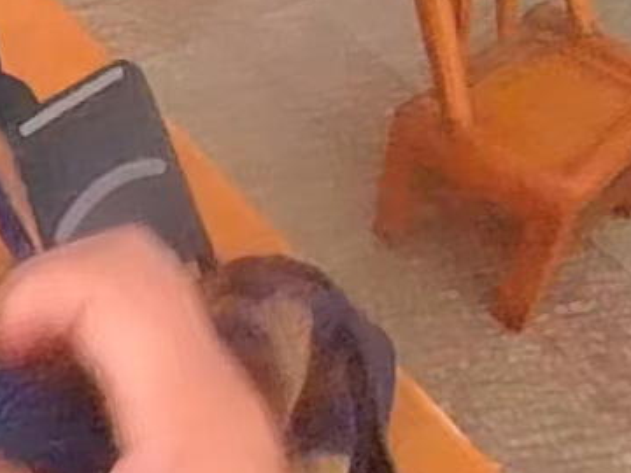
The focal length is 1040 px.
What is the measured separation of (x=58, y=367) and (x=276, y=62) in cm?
142.3

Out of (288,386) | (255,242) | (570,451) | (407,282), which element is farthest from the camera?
(407,282)

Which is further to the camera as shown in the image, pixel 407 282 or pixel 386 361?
pixel 407 282

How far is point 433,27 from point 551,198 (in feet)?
0.837

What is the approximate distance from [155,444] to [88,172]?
0.580ft

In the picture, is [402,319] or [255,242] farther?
[402,319]

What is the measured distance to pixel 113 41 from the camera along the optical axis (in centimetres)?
157.3

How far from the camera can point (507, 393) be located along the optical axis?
1.296 metres

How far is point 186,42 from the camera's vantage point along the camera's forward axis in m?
1.576

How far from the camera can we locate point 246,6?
5.881ft

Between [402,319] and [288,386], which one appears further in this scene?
[402,319]

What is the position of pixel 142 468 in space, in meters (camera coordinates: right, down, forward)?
(-0.037, 0.050, 0.222)

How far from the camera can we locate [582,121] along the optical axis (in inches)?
54.84

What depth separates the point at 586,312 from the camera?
138.3cm

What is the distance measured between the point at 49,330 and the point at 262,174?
1.408 m

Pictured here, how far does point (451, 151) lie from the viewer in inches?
52.47

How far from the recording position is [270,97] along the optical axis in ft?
5.312

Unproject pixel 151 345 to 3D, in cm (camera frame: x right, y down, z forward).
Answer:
(-3.6, 2.4, 22.4)

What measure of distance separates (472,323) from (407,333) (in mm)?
96

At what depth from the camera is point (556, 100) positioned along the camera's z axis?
1.412m

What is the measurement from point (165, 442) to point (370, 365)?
6.73 inches

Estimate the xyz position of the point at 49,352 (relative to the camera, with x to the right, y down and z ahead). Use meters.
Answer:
(-0.058, 0.025, 0.223)

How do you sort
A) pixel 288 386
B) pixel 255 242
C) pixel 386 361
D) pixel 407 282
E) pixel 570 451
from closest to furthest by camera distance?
pixel 288 386
pixel 386 361
pixel 255 242
pixel 570 451
pixel 407 282
